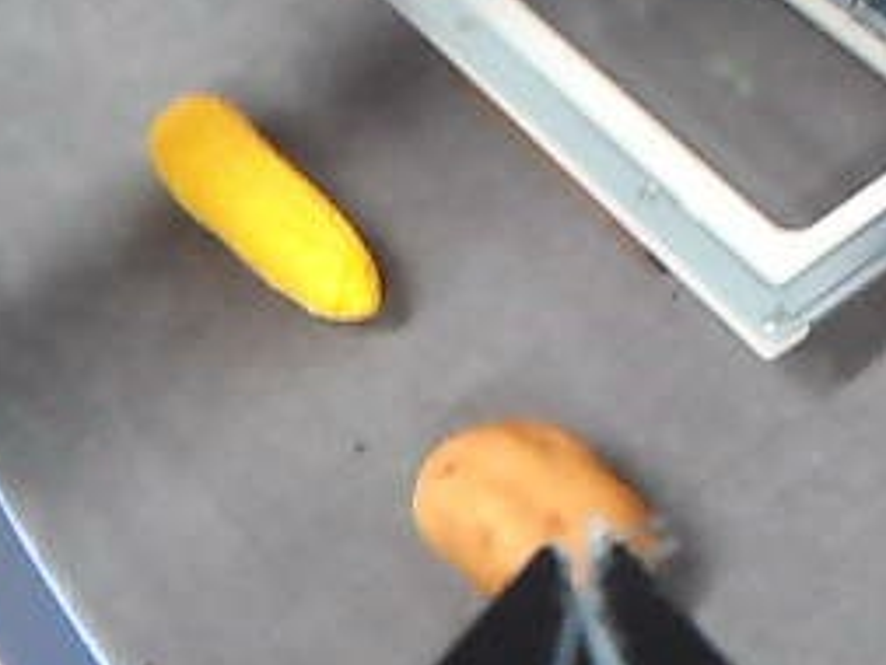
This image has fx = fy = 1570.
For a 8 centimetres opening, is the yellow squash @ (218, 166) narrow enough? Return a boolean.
True
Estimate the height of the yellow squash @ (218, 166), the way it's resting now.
About 3.3 centimetres.
